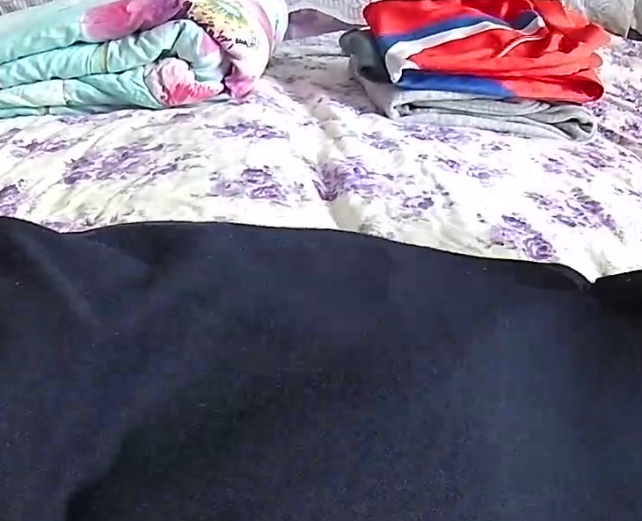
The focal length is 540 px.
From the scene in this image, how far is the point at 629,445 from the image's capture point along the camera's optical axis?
5.21 inches

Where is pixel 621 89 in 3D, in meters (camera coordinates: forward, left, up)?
(0.701, -0.447, 0.282)

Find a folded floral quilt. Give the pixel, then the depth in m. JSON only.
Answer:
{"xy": [98, 57], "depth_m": 0.457}

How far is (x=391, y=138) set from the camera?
43.0cm

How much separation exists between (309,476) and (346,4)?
2.829 ft

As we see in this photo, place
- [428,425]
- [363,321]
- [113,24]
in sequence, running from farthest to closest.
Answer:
[113,24]
[363,321]
[428,425]

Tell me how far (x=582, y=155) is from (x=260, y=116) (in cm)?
29.4

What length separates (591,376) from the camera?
15.5 cm

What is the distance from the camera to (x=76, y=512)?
9.5cm

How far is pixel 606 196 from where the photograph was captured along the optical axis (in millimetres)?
369

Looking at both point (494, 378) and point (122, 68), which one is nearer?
point (494, 378)

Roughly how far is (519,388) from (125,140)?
326 millimetres

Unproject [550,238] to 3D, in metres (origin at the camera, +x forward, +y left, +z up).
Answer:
(0.295, -0.132, 0.018)

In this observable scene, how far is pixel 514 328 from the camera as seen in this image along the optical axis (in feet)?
0.548

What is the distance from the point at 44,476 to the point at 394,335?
0.100 metres

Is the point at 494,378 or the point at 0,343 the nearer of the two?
the point at 0,343

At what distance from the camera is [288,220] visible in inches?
10.10

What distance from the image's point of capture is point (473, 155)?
0.416m
